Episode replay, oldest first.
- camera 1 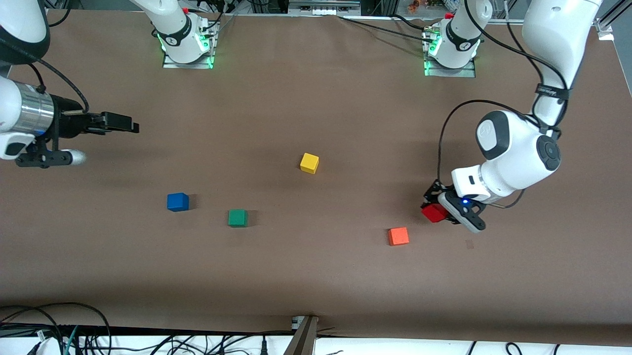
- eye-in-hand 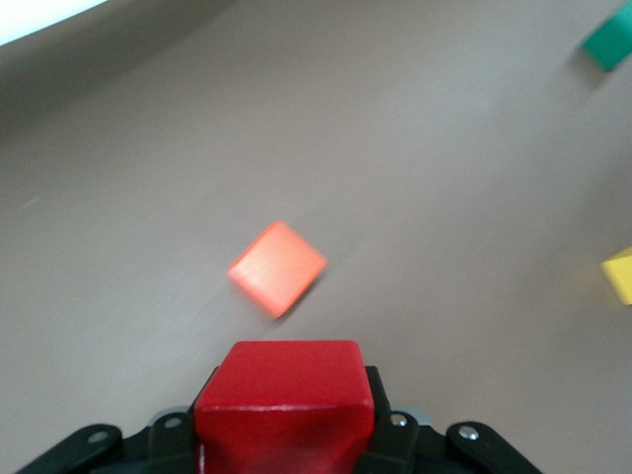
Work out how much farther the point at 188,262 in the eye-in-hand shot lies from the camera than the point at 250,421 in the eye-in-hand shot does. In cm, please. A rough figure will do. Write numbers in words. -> Twenty centimetres
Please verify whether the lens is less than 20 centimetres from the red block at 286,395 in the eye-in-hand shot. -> Yes
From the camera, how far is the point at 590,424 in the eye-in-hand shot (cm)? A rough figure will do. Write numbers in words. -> Thirty-five centimetres
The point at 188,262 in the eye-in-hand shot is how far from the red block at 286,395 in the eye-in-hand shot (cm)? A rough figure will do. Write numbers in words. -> Twenty-two centimetres
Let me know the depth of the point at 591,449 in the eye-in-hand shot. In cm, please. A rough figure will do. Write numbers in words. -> Thirty-four centimetres
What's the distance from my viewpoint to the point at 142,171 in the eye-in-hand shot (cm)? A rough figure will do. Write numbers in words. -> Thirty-three centimetres
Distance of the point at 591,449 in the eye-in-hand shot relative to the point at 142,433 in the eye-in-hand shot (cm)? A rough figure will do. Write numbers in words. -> Forty centimetres
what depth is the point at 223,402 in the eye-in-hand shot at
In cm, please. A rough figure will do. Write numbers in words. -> Eleven centimetres
